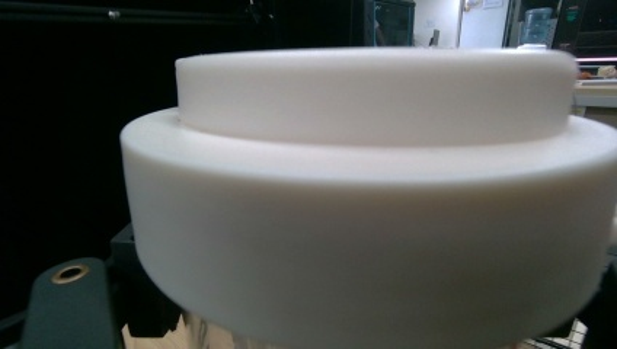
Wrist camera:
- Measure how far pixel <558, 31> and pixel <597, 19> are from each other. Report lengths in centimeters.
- Roughly 13.0 centimeters.
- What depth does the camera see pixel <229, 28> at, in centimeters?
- I'd estimate 123.5 centimeters.
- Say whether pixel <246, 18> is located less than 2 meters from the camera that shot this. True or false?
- True
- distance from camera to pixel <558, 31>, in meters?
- The camera is 1.457 meters from pixel <558, 31>.
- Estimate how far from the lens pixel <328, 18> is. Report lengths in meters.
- Roughly 1.279 meters from the viewpoint.
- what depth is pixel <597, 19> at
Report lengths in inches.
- 53.7 inches or so.
